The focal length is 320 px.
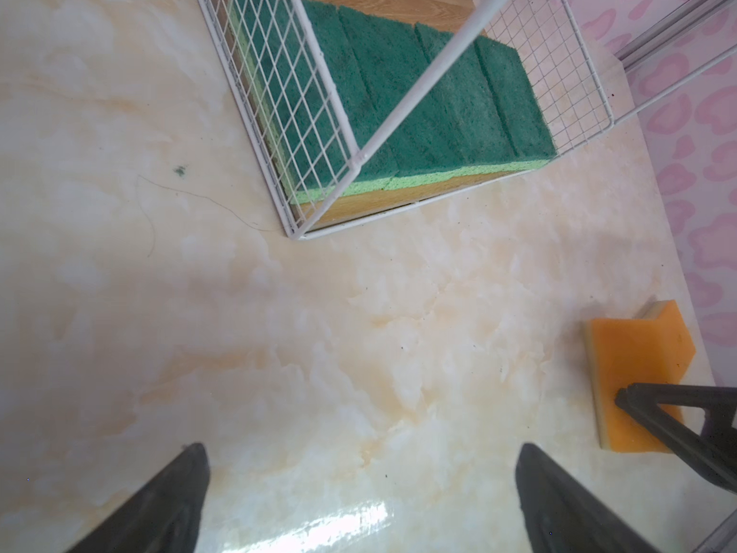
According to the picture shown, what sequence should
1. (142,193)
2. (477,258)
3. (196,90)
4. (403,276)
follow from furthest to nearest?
(477,258) > (403,276) > (196,90) > (142,193)

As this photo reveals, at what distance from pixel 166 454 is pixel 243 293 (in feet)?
0.25

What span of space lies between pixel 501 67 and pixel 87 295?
35.7 centimetres

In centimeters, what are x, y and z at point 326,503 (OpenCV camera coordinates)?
(-2.3, 11.3, 17.0)

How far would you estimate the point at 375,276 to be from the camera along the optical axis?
0.22 meters

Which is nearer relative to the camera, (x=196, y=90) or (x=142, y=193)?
(x=142, y=193)

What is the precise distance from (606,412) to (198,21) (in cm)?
44.2

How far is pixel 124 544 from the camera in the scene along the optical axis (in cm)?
6.1

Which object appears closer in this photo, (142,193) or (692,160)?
(142,193)

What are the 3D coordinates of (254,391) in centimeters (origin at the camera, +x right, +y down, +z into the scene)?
(-5.9, 5.6, 16.4)

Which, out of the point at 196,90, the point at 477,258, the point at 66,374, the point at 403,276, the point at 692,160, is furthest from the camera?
the point at 692,160

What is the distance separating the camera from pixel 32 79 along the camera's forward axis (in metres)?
0.14

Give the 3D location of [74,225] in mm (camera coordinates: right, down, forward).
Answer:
(-133, -21, 141)

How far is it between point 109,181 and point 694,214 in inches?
32.39

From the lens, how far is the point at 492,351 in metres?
0.26

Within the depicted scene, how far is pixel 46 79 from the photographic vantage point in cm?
14.7

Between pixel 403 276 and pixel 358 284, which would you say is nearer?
pixel 358 284

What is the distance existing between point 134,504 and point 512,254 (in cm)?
31.1

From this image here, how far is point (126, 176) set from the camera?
0.511ft

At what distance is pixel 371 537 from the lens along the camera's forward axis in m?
0.18

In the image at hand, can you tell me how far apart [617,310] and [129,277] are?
0.48 m

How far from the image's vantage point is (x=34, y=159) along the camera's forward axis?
5.45 inches

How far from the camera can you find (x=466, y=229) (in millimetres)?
282
